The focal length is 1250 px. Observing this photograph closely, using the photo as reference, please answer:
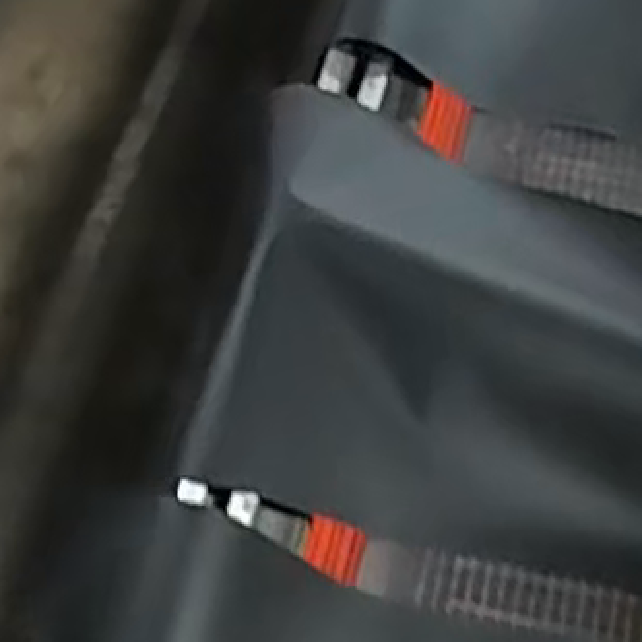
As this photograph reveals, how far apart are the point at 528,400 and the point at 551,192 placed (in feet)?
0.728

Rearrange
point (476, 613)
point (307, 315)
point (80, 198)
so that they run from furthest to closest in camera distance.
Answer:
1. point (80, 198)
2. point (307, 315)
3. point (476, 613)

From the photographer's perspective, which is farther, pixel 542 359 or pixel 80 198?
pixel 80 198

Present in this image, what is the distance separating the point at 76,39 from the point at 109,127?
0.793 feet

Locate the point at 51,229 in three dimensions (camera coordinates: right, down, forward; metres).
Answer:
(-0.417, -0.139, 1.933)

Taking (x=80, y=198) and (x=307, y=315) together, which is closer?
(x=307, y=315)

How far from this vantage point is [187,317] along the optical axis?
69.88 inches

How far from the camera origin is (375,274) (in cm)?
86.4

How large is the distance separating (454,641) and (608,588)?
103 millimetres

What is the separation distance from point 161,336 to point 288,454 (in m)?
0.978

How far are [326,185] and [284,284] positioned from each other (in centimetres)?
8.6

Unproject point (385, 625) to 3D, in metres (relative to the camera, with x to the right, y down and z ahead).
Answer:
(0.040, 0.190, 0.767)

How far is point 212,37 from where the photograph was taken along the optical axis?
7.212 feet

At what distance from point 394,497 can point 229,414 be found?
0.395ft

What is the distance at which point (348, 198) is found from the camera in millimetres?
895

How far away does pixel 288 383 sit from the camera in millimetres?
827

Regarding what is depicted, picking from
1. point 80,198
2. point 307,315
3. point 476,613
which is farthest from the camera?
point 80,198

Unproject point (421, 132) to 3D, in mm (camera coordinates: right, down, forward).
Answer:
(78, -146, 1010)

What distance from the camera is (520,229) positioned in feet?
3.055

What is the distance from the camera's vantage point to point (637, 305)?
868mm

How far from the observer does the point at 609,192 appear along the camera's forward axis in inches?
38.92

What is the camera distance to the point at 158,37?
2291 millimetres
